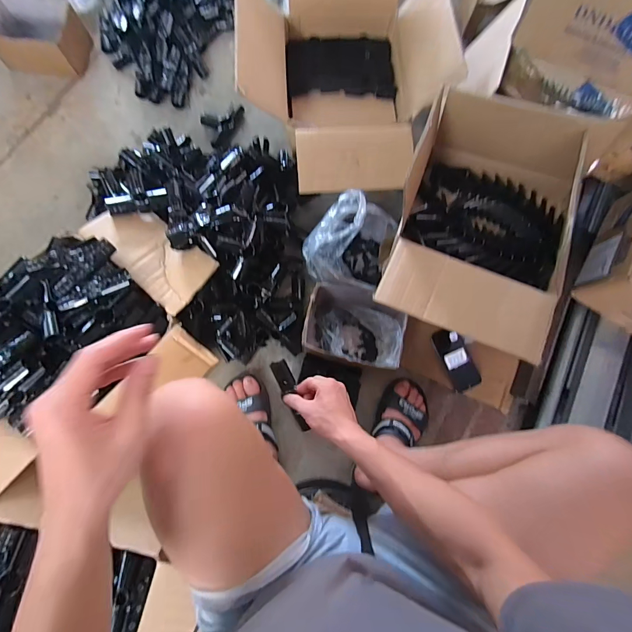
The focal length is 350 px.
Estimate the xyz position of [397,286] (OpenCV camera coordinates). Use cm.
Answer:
(15.1, -5.5, 65.9)

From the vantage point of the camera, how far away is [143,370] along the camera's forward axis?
0.292m

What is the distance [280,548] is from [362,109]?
0.985 meters

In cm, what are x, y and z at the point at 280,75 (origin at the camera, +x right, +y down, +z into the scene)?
(-8.3, -55.5, 81.8)

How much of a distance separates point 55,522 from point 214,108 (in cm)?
102.5

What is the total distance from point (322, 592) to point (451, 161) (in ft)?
2.882

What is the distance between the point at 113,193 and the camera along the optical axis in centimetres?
79.3

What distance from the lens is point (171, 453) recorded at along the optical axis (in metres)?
0.342

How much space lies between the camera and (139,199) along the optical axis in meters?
0.727

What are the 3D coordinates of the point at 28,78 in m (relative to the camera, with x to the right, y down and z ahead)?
(-0.749, -0.618, 0.923)

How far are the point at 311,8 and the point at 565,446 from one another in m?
1.082

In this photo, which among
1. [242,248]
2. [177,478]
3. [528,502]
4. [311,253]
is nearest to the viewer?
[177,478]

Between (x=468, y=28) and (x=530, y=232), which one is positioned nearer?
(x=530, y=232)

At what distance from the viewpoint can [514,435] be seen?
0.522 m

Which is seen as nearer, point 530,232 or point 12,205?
point 530,232

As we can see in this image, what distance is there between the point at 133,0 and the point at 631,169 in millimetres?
1331

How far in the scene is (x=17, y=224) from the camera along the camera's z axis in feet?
2.794

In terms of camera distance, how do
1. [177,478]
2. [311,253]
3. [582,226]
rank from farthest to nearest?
[582,226]
[311,253]
[177,478]

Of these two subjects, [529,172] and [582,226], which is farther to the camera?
[582,226]

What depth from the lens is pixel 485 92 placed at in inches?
29.41

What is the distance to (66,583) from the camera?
0.259 metres

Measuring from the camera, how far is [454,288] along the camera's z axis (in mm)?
653

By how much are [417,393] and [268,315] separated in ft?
1.214
